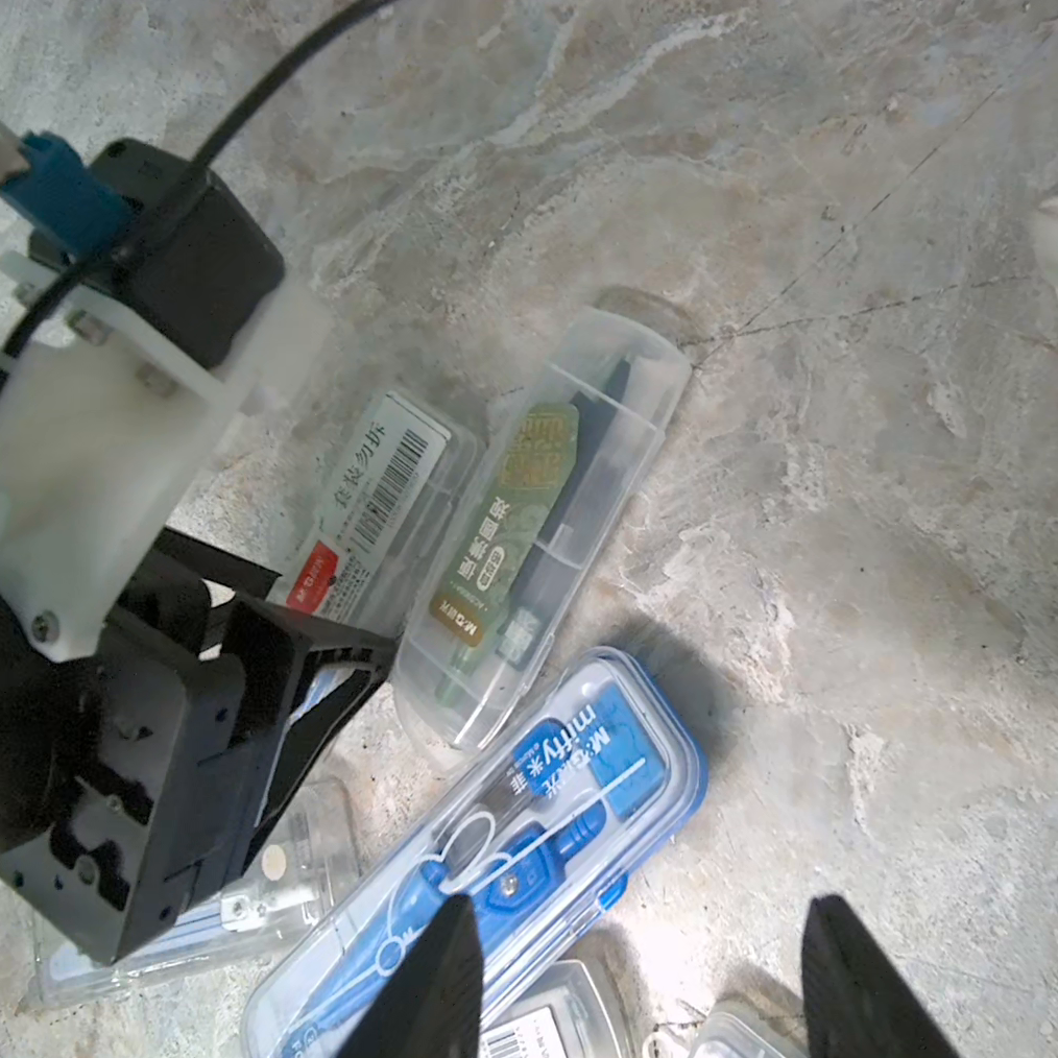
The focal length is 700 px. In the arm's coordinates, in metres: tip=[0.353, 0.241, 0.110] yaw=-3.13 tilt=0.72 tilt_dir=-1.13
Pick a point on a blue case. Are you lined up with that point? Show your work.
Blue case: at (586, 786)
Where the gripper would land if lowered vertically: (758, 805)
Gap right in the image ≈ -0.042 m
Gap up in the image ≈ 0.005 m
Image right, in the arm's axes = (cos(yaw), sin(yaw)) = (cos(-3.13), sin(-3.13)) = (-1.000, -0.012)
Image up, in the arm's axes = (-sin(yaw), cos(yaw)) = (0.012, -1.000)
Move = gap right * image right + gap up * image up = -0.042 * (-1.000, -0.012) + 0.005 * (0.012, -1.000) = (0.042, -0.004) m
New position = tip + move = (0.353, 0.241) + (0.042, -0.004) = (0.395, 0.237) m
Distance to move = sqrt(0.042^2 + (-0.004)^2) = 0.042 m
Lined up (within 0.02 m)? 0.042 >= 0.02, so no
